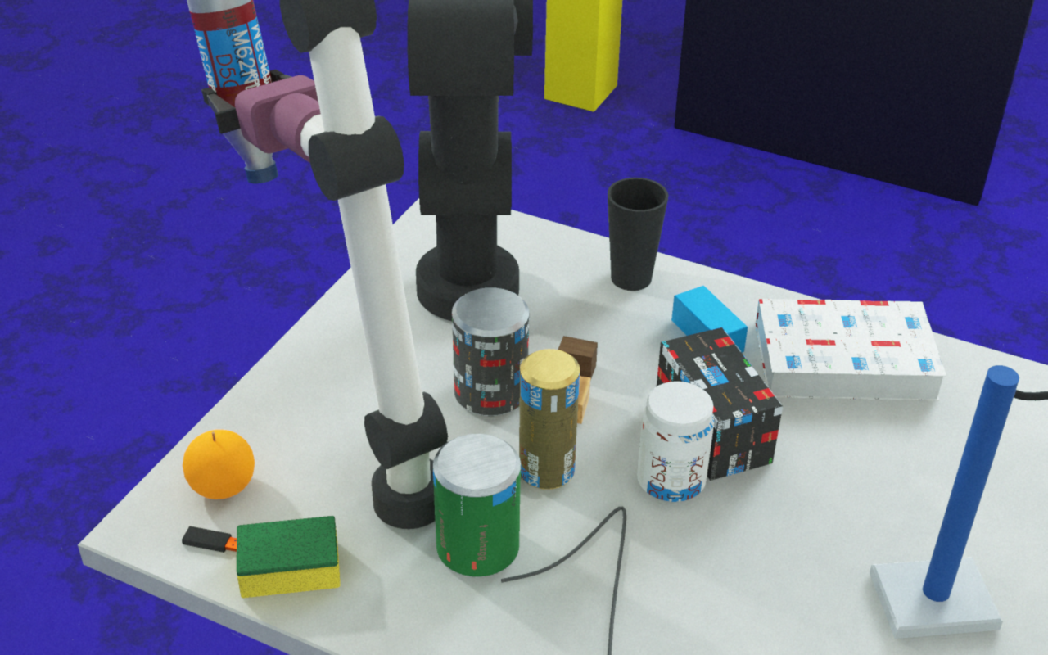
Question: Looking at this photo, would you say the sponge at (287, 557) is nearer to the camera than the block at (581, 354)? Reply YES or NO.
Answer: YES

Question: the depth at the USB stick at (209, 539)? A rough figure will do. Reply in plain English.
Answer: The USB stick at (209, 539) sits 1.2 m from the camera.

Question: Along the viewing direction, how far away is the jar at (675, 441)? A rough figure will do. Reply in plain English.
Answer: From where the picture was taken, the jar at (675, 441) is about 1.2 m away.

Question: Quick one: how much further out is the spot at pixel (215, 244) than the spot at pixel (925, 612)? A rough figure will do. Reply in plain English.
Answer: Taking the spot at pixel (925, 612) as the reference, the spot at pixel (215, 244) is farther away by 1.7 m.

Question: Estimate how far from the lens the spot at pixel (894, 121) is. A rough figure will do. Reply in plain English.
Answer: Looking through the camera, the spot at pixel (894, 121) is about 2.9 m away.

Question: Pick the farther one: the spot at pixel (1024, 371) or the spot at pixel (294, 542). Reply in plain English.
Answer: Between the spot at pixel (1024, 371) and the spot at pixel (294, 542), the one lying at greater depth is the spot at pixel (1024, 371).

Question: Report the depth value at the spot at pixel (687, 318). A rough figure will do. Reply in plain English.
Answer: From the look of it, the spot at pixel (687, 318) is 1.5 m from the camera.

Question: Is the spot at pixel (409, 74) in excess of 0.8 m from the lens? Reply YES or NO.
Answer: YES

